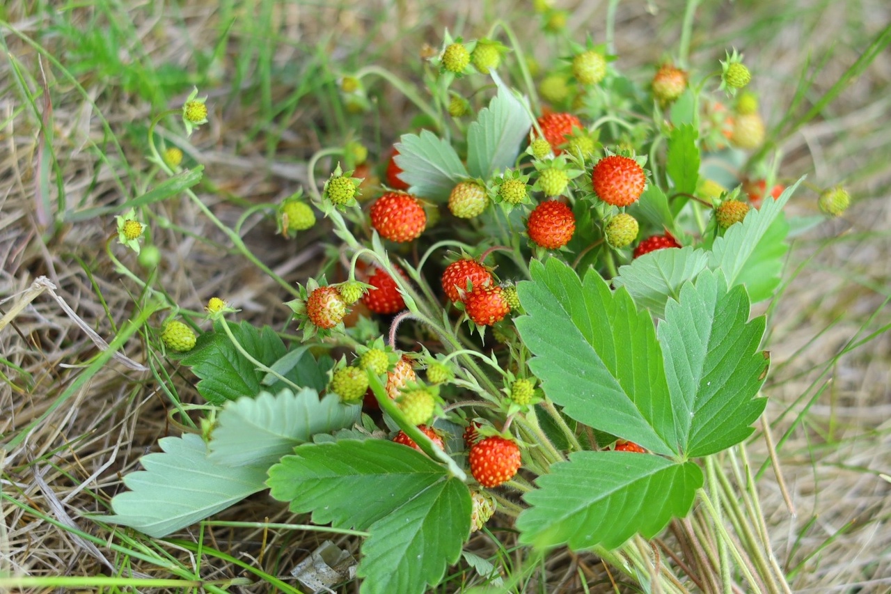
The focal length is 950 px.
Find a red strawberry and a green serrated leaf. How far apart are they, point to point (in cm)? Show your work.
Red strawberry: at (618, 180), depth ≈ 18.8 cm
Green serrated leaf: at (597, 354), depth ≈ 18.5 cm
Difference across the image ≈ 3.5 cm
Depth difference = 18.8 - 18.5 = 0.3 cm
Total distance = √(difference across the image² + depth difference²) = √(3.5² + 0.3²) = 3.5 cm
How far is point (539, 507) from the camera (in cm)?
17.5
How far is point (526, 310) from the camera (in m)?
0.18
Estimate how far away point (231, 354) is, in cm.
20.0
